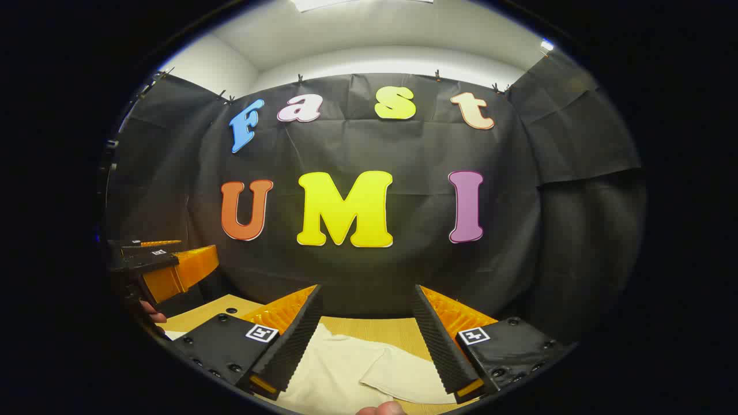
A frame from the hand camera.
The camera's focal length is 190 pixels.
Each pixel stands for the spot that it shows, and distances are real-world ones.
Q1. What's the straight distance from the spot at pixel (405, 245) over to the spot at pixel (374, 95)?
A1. Approx. 76.2 centimeters.

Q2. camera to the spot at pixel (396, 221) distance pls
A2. Approx. 64.8 centimeters.

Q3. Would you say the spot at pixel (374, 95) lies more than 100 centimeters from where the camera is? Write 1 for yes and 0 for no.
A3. 0

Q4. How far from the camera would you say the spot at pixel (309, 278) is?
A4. Approx. 65.0 centimeters.

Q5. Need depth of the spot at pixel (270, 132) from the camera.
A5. Approx. 69.9 centimeters.

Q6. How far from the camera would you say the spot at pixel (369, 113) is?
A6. Approx. 70.0 centimeters.

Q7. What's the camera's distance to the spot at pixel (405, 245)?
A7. Approx. 64.1 centimeters.

